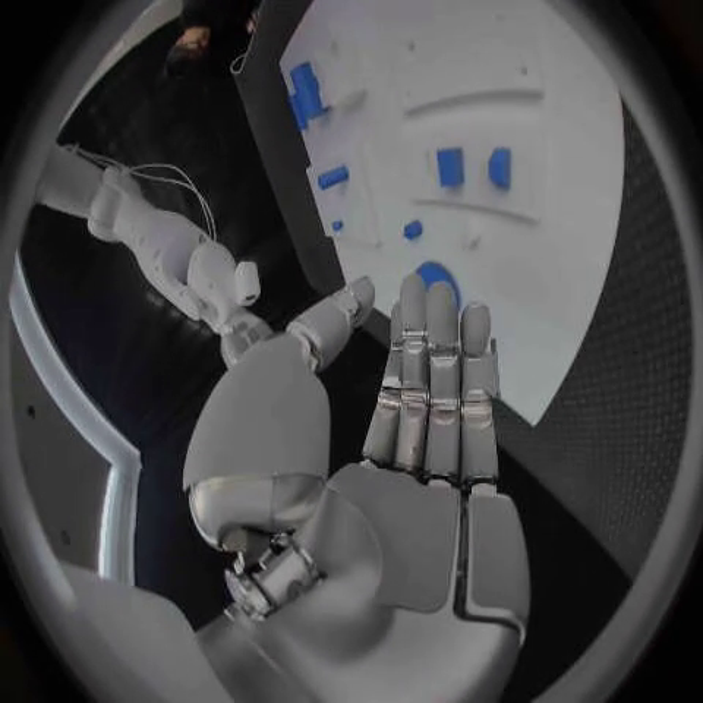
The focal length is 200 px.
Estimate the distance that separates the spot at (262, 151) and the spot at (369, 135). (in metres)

~0.507m

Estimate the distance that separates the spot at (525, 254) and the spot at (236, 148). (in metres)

~0.778m

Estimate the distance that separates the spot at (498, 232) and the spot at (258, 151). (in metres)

~0.698m

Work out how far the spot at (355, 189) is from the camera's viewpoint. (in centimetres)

~22.2cm

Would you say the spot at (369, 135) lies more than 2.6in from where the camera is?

yes

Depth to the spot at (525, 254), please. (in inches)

~4.3in

